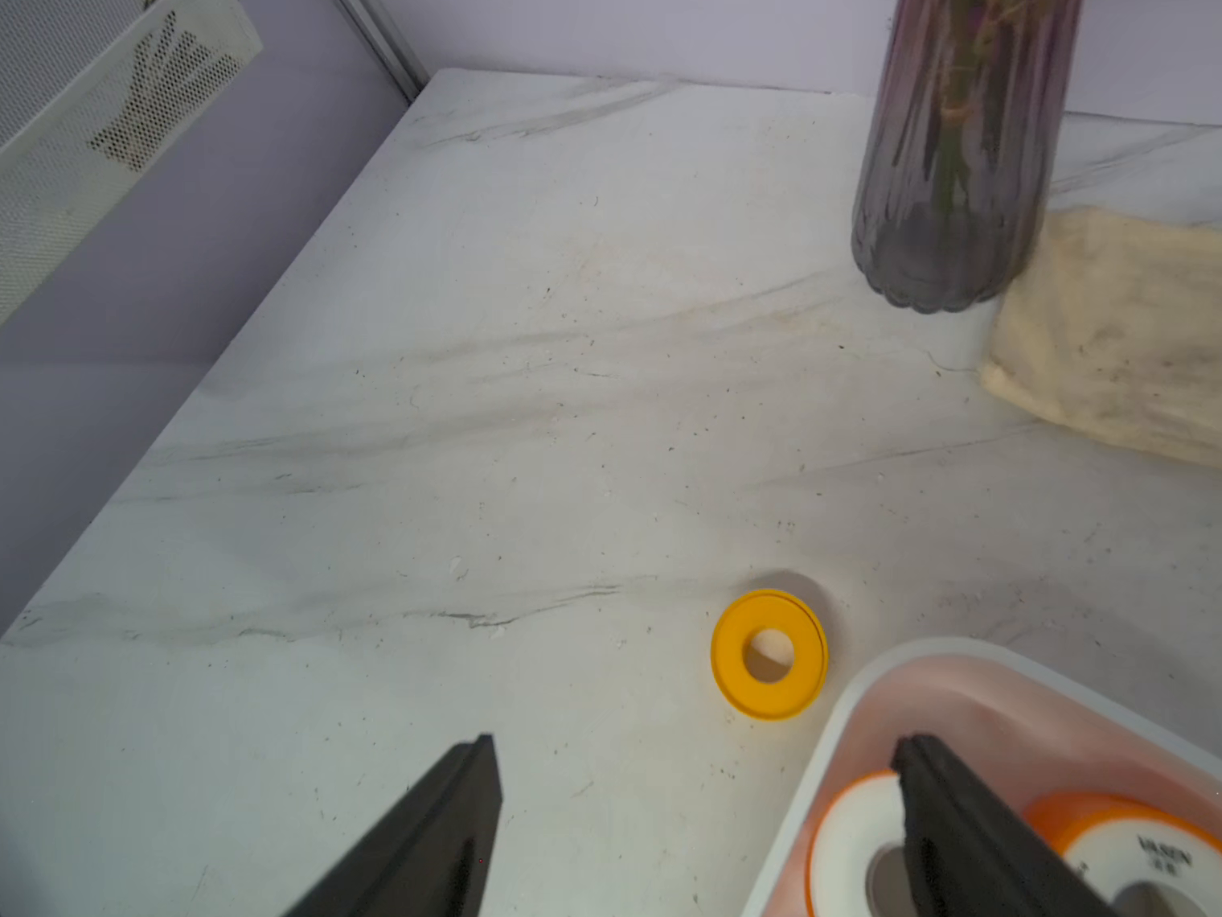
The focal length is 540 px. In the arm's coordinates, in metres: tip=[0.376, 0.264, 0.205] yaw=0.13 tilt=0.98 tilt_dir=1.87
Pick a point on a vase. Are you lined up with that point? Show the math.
Vase: pixel (957, 154)
Spot straight below the gripper: (786, 771)
Offset right in the image ≈ 0.107 m
Offset up in the image ≈ 0.239 m
Image right, in the arm's axes = (cos(yaw), sin(yaw)) = (cos(0.13), sin(0.13)) = (0.992, 0.130)
Image up, in the arm's axes = (-sin(yaw), cos(yaw)) = (-0.130, 0.992)
Move = offset right × image right + offset up × image up = 0.107 × (0.992, 0.130) + 0.239 × (-0.130, 0.992) = (0.075, 0.251) m
New position = tip + move = (0.376, 0.264) + (0.075, 0.251) = (0.451, 0.515) m
Length of the move = √(0.075² + 0.251²) = 0.262 m
Lined up (within 0.02 m)? 0.262 ≥ 0.02, so no
